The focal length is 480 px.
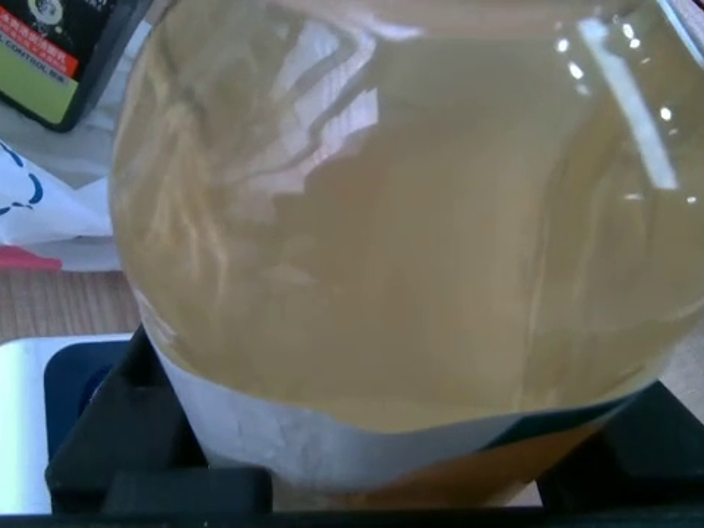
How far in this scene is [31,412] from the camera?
0.327 ft

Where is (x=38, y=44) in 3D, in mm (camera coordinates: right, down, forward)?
(-149, -105, 211)

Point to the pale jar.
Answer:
[430, 250]

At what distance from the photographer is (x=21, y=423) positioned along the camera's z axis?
0.323ft

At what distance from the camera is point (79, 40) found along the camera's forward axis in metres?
0.210

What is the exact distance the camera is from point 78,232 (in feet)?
0.522

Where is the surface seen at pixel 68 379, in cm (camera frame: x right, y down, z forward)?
(-6.8, 2.8, 10.7)

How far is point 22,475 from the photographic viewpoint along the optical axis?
93 millimetres

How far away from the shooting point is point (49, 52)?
0.699ft

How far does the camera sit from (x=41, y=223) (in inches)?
5.92

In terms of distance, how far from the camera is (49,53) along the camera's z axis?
213 millimetres
